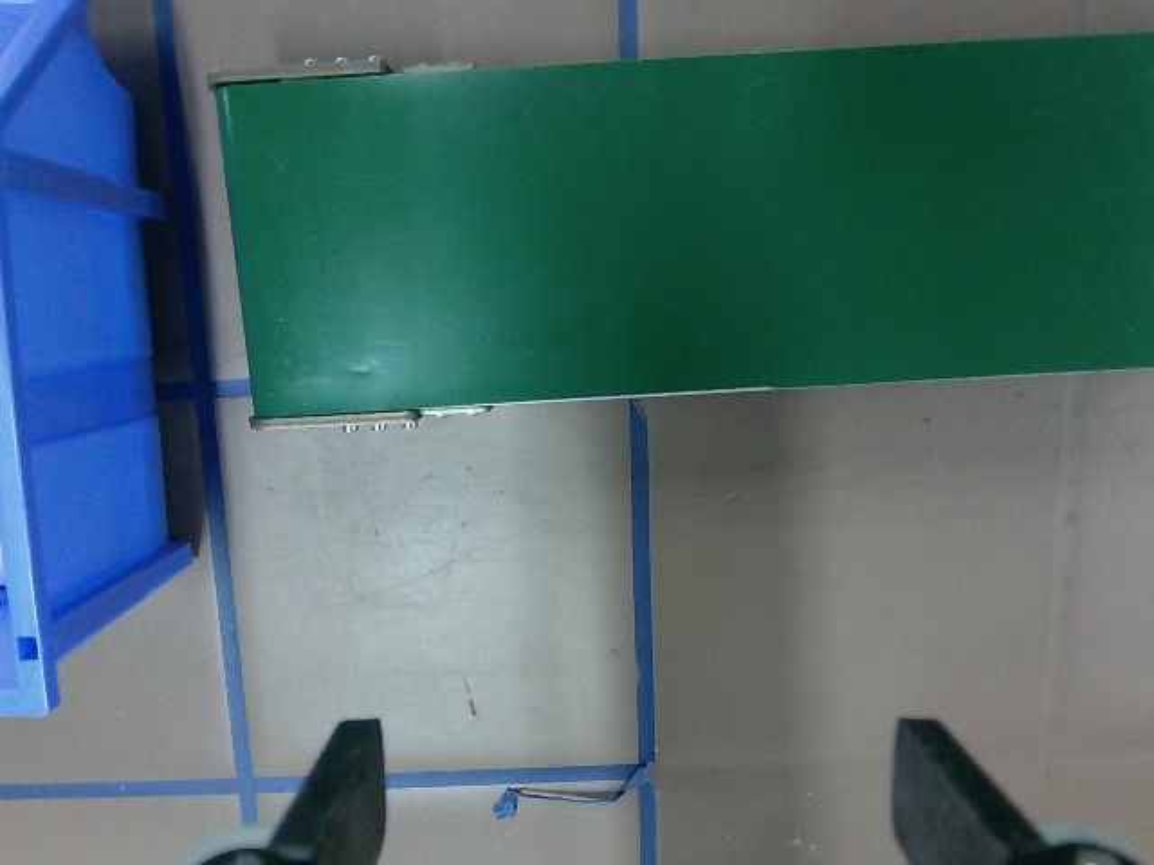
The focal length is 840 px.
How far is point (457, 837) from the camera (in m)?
0.51
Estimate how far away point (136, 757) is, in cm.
49.7
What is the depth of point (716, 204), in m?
0.38
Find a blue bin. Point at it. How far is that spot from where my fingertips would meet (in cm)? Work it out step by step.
Where the fingertips would meet: at (646, 735), depth ≈ 16.0 cm
Blue bin: at (85, 548), depth ≈ 38.8 cm
Ahead = object depth - fingertip depth = 38.8 - 16.0 = 22.8 cm
Right of the fingertips ≈ -24.3 cm
Down from the fingertips ≈ -0.5 cm
Distance = √(ahead² + right² + down²) = √(22.8² + (-24.3)² + (-0.5)²) = 33.3 cm
